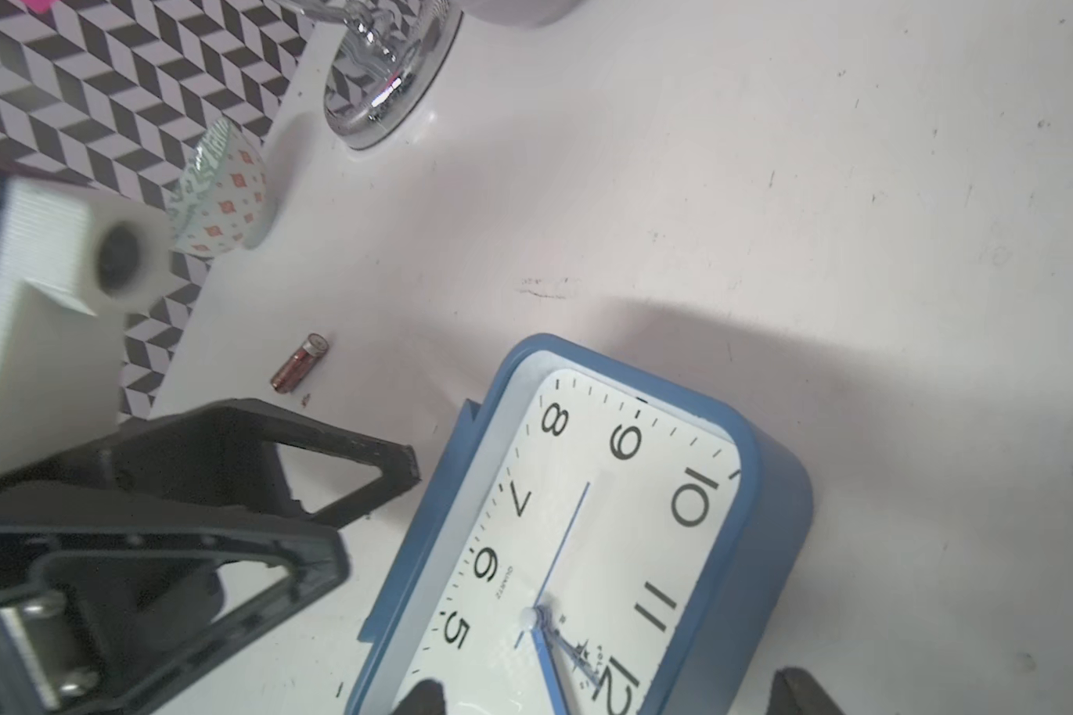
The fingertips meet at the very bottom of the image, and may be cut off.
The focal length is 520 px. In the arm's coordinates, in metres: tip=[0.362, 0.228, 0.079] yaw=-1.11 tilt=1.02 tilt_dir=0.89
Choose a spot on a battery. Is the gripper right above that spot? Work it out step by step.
Battery: pixel (300, 361)
Going straight down, the gripper lands at: (629, 689)
Error right in the picture ≈ -0.230 m
Error up in the picture ≈ 0.157 m
Picture right, in the arm's axes = (cos(yaw), sin(yaw)) = (cos(-1.11), sin(-1.11)) = (0.445, -0.896)
Picture up, in the arm's axes = (-sin(yaw), cos(yaw)) = (0.896, 0.445)
Move = error right · picture right + error up · picture up = -0.230 · (0.445, -0.896) + 0.157 · (0.896, 0.445) = (0.038, 0.276) m
Goal = tip + move = (0.362, 0.228) + (0.038, 0.276) = (0.400, 0.504) m
Length of the move = √(0.038² + 0.276²) = 0.279 m
Lined up (within 0.02 m)? 0.279 ≥ 0.02, so no
